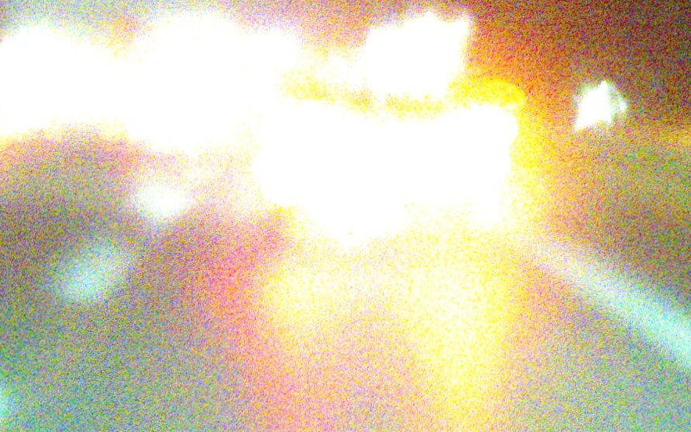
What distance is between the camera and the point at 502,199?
69.4 feet

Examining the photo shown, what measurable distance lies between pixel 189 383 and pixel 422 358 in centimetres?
172

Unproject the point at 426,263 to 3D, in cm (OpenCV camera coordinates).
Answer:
(63, 37, 2099)

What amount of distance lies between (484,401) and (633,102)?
1510 inches

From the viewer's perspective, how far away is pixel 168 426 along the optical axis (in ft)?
39.2

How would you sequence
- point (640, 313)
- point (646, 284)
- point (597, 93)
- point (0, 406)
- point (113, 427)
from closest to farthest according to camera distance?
point (113, 427) → point (0, 406) → point (640, 313) → point (646, 284) → point (597, 93)

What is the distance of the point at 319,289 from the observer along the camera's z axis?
68.8ft

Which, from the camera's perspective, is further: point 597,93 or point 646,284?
point 597,93

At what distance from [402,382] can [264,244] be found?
7770 mm

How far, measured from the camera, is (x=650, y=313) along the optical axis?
17.7 m

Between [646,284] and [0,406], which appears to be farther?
[646,284]

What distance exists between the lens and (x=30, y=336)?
627 inches

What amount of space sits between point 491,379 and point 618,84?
37091 millimetres

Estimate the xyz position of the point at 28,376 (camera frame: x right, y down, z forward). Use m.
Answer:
(-1.60, 0.80, 13.60)

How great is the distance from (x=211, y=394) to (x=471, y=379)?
1.48 m

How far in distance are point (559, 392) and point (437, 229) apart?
802 cm

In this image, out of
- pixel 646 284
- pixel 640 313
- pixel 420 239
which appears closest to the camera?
pixel 640 313

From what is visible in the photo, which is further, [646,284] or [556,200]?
[556,200]

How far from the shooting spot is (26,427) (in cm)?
1168

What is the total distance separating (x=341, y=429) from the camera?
11564mm

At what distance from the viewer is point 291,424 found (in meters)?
11.8

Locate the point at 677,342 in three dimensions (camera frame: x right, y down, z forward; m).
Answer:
(1.98, 0.75, 16.05)

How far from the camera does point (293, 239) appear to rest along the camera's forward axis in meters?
21.1
